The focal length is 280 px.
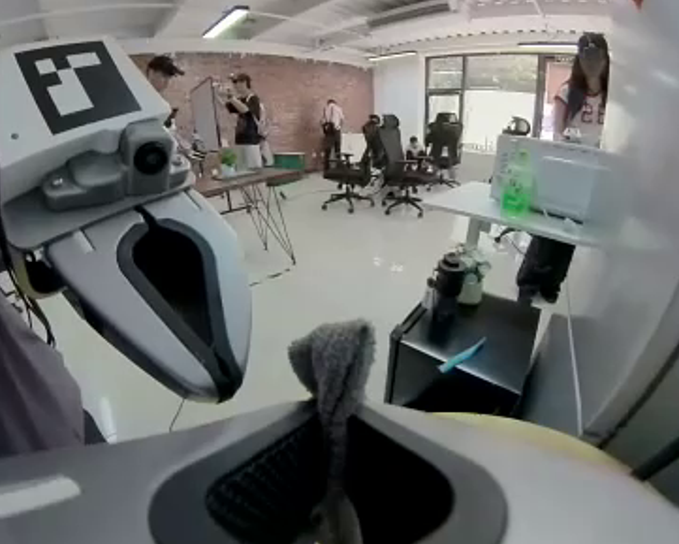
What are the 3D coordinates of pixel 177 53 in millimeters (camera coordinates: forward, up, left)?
(3183, 3210, 2376)

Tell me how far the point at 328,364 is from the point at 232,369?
0.161 feet

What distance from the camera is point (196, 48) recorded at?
3297mm

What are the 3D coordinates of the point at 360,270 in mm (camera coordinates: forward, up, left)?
(2211, 15, -162)

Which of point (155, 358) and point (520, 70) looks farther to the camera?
point (520, 70)

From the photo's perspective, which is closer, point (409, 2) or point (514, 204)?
point (514, 204)

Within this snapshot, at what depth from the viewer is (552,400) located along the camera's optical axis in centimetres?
48.7

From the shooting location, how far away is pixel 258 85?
4.00 metres

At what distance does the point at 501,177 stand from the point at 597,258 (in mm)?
521

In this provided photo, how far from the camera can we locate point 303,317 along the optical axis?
5.757 feet

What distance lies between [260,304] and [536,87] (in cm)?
513.1

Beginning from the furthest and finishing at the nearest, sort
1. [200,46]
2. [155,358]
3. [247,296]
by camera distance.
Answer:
[200,46] → [247,296] → [155,358]

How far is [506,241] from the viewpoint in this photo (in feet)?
8.39

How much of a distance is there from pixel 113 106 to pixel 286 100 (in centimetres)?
511.7

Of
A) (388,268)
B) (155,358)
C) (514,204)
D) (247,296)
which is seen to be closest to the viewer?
(155,358)

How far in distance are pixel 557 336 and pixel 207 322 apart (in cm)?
78.1

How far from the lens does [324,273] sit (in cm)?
218.7

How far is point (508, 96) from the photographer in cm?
380.1

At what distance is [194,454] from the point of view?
63mm

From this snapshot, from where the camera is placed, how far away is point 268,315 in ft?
5.84

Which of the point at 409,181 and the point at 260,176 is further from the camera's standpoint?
the point at 409,181

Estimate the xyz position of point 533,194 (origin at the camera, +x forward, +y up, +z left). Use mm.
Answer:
(845, 258, -662)

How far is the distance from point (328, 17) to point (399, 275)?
13.205 ft
